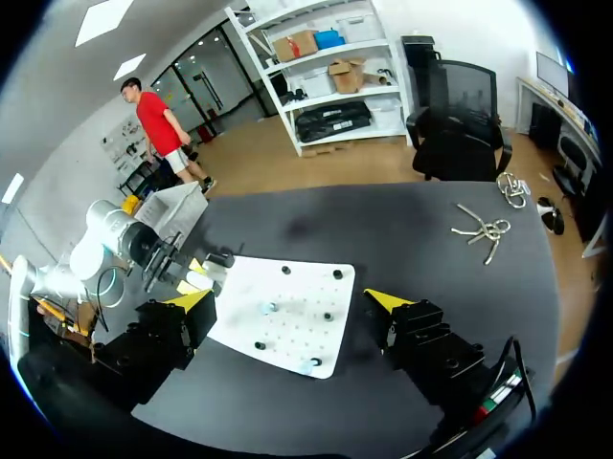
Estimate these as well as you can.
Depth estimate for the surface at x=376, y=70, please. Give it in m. Along the camera's viewing axis, the surface at x=376, y=70 is 1.42 metres out.
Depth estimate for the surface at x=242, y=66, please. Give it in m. Along the camera's viewing axis, the surface at x=242, y=66 is 2.84 metres out.
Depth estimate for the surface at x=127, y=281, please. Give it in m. Along the camera's viewing axis, the surface at x=127, y=281 is 0.49 metres out.
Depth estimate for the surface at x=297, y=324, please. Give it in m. Along the camera's viewing axis, the surface at x=297, y=324 is 0.24 metres out.
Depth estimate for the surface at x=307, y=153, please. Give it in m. Along the camera's viewing axis, the surface at x=307, y=153 is 2.01 metres out.
